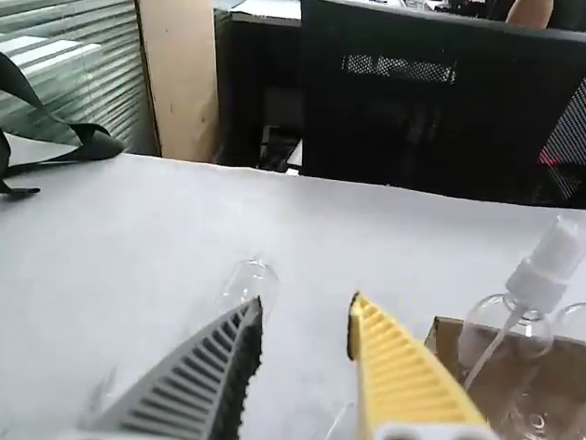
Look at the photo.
(1) What's the camera depth reading for the black strap at x=101, y=146? Use a full sentence.
Solution: Looking through the camera, the black strap at x=101, y=146 is about 48.9 centimetres away.
(2) Depth-wise, which is further back, the dark cabinet at x=415, y=99 or the spot at x=79, y=377? Use a full sentence.
Solution: Depth comparison of the dark cabinet at x=415, y=99 and the spot at x=79, y=377: the farther is the dark cabinet at x=415, y=99.
(3) Is the spot at x=309, y=101 set back farther from the camera than the spot at x=376, y=200?
Solution: Yep
(4) How far apart are the spot at x=376, y=200 and the black strap at x=101, y=146 in real space, point to point? Use a full sentence.
Solution: A straight line from the spot at x=376, y=200 to the black strap at x=101, y=146 would be 32.3 centimetres long.
(5) Under 40 centimetres from the camera, the spot at x=519, y=309?
Solution: Yep
